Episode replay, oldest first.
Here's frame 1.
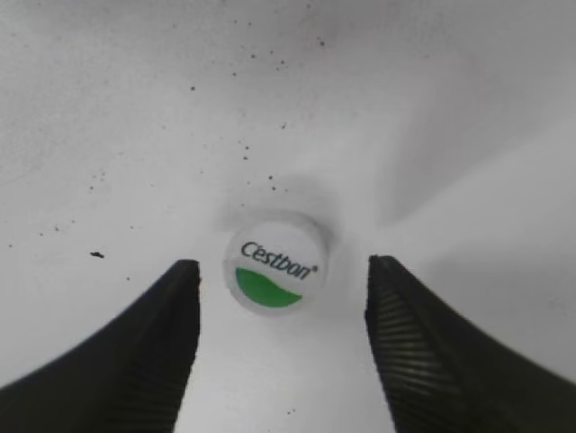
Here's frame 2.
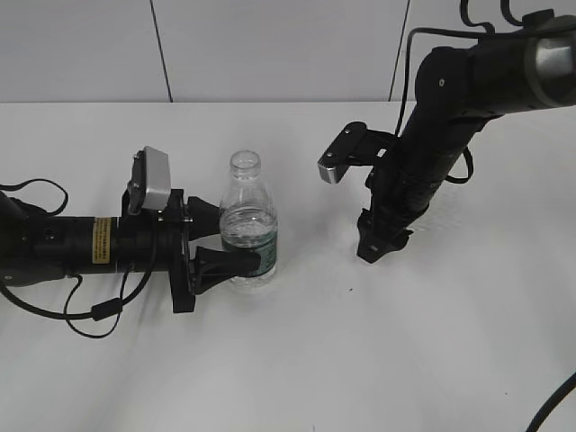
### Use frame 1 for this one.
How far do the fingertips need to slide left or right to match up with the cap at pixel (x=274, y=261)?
3 mm to the left.

